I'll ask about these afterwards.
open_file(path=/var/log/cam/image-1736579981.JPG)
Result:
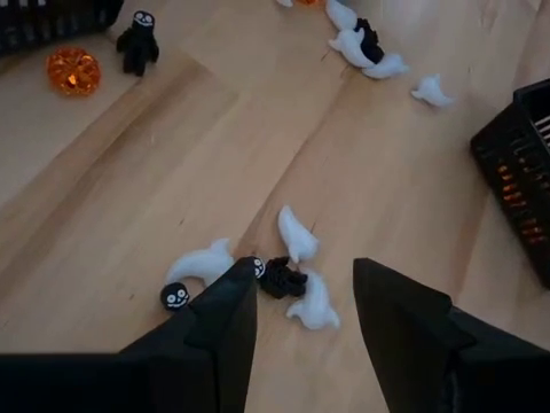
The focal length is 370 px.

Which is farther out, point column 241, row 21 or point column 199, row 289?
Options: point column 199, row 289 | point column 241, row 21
point column 241, row 21

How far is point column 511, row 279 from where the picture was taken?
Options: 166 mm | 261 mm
261 mm

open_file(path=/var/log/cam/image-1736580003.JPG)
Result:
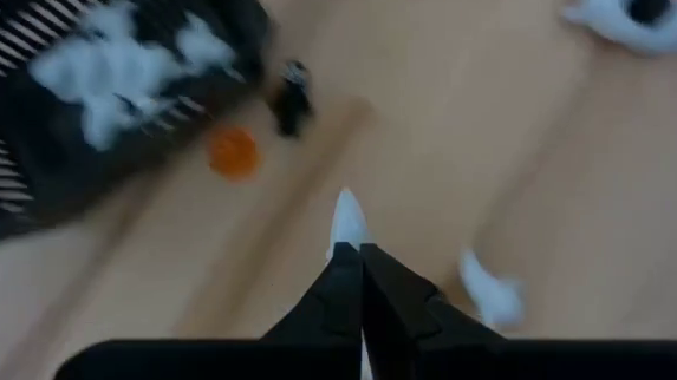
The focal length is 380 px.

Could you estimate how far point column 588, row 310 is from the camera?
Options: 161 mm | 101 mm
161 mm

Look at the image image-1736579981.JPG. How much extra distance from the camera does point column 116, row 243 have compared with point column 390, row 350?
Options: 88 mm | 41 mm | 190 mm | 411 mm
88 mm

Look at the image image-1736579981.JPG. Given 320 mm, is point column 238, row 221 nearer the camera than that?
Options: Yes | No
Yes

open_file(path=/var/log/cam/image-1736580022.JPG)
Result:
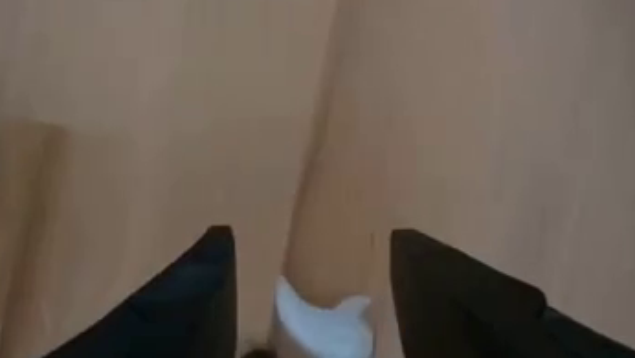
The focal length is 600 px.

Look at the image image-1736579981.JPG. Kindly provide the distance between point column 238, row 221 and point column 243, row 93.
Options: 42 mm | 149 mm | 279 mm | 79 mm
79 mm

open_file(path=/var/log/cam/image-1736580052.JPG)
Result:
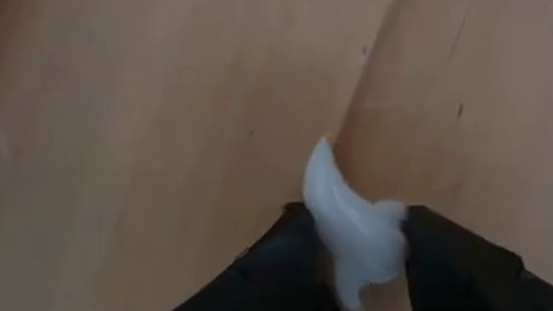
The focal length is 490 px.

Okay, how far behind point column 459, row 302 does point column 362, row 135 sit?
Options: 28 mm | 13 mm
28 mm

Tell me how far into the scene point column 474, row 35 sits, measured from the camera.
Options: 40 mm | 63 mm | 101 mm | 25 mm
101 mm

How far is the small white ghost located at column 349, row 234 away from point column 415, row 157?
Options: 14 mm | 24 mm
24 mm

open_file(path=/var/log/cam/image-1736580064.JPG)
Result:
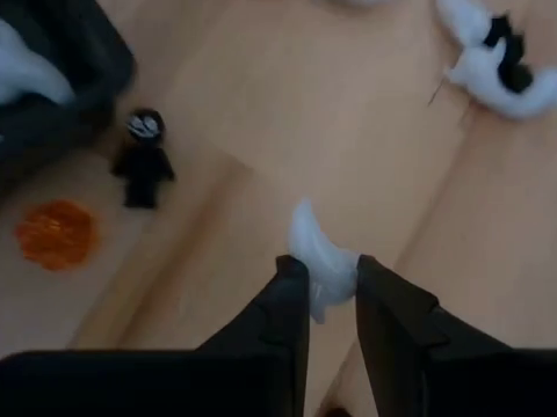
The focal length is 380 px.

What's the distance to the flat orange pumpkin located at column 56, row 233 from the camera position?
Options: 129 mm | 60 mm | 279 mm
129 mm

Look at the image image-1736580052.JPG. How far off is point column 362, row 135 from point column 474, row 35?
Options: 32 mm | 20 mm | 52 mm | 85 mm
32 mm

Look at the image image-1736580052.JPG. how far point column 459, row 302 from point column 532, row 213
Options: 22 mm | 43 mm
43 mm

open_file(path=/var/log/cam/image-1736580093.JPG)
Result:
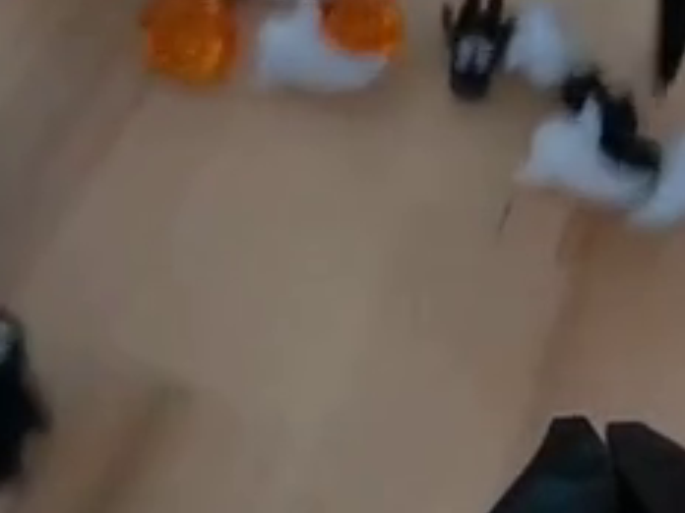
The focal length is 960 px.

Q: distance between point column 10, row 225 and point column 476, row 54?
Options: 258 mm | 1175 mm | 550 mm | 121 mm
121 mm

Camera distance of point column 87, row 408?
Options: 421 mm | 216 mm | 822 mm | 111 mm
216 mm

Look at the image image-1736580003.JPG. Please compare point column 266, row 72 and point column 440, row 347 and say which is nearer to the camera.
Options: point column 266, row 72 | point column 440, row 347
point column 440, row 347

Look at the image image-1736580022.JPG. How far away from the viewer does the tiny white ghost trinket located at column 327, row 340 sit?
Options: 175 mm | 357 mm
175 mm

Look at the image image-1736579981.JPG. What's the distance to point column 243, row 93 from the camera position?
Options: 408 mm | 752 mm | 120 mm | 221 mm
221 mm

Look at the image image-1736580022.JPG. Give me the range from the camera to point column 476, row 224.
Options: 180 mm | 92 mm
180 mm

